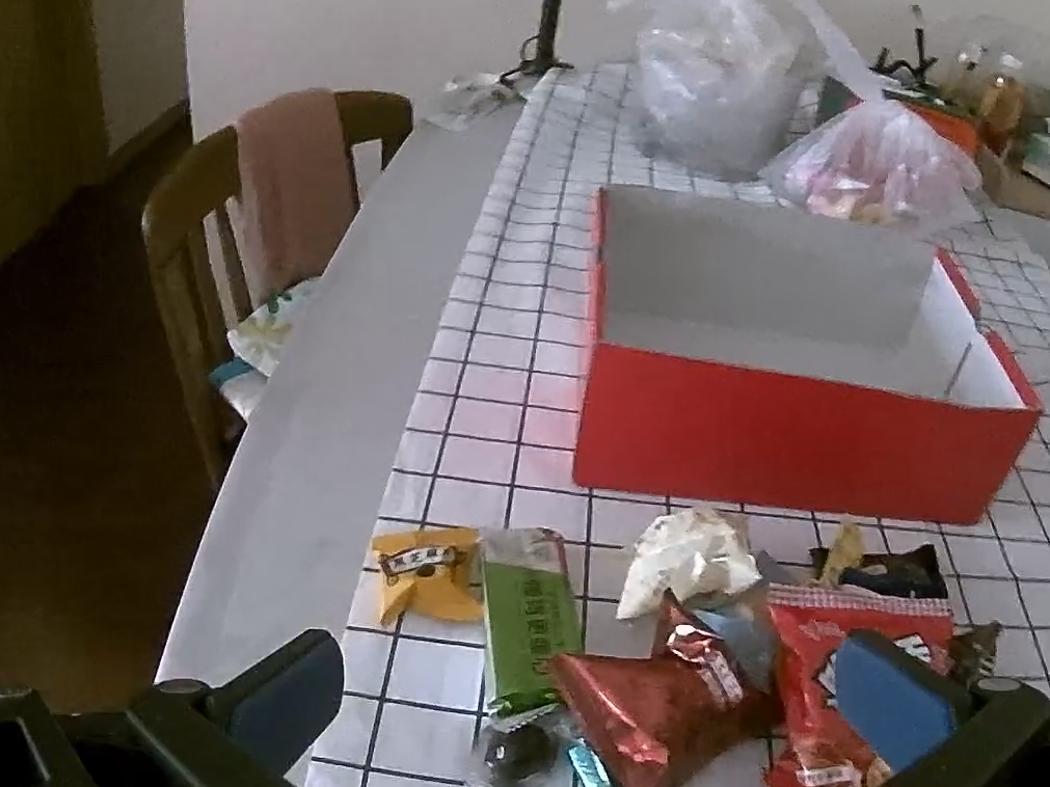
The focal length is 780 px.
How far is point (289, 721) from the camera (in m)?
0.11
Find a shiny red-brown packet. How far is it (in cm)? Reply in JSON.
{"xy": [660, 717], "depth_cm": 31.6}
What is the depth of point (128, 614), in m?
1.22
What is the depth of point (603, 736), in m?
0.32
